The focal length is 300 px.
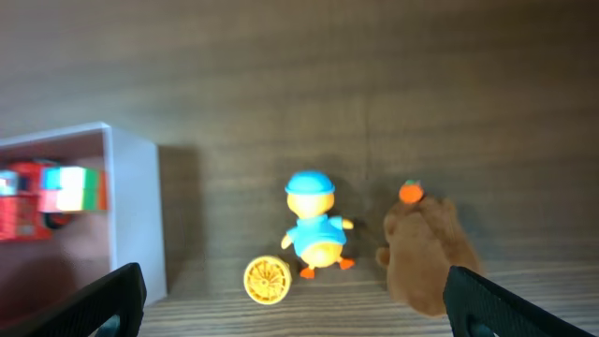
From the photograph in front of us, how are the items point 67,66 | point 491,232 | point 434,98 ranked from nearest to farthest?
point 491,232 → point 434,98 → point 67,66

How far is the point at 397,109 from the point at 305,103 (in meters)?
0.112

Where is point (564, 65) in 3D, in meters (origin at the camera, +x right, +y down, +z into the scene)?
(0.318, -0.121, 0.357)

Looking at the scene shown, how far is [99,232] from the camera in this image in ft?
1.250

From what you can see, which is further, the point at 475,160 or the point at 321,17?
the point at 321,17

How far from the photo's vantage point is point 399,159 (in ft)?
1.178

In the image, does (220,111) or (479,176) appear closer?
(479,176)

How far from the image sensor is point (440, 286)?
0.255 metres

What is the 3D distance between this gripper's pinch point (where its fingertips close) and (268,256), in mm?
251

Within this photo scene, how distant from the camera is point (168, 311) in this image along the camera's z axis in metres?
0.358

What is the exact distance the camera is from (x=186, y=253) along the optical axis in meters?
0.367

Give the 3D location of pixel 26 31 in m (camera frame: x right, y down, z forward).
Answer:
(-0.398, -0.201, 0.444)

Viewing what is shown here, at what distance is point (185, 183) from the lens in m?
0.381

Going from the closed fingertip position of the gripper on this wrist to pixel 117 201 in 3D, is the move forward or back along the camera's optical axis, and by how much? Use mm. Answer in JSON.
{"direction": "forward", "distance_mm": 201}

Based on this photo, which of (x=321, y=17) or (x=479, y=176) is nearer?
(x=479, y=176)

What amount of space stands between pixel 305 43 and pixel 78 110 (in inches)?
12.75

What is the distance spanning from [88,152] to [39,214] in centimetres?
8.9

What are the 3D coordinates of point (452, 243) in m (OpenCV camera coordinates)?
(0.142, 0.070, 0.276)

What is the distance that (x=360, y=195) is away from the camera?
0.357m

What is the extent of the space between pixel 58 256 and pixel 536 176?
584 mm

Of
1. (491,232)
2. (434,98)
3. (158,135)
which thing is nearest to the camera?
(491,232)

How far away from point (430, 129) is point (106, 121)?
42.0cm

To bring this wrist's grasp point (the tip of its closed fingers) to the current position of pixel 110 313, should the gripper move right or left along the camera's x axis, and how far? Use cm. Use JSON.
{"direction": "left", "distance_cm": 4.8}

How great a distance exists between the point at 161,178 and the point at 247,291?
0.179 m

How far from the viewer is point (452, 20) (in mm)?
380

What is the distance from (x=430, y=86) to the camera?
1.212ft

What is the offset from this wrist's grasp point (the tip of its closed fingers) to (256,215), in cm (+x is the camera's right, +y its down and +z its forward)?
(-4.8, 2.3, 27.1)
